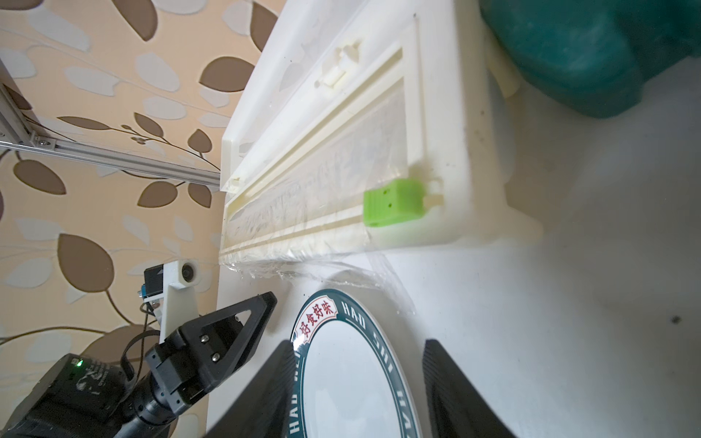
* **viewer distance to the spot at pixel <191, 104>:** 51 centimeters.
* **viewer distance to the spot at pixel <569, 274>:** 10 centimeters.
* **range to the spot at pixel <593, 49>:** 7 centimeters.
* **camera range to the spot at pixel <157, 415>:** 25 centimeters.
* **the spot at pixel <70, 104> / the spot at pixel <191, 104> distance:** 23 centimeters.
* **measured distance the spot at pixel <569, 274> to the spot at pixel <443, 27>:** 10 centimeters.
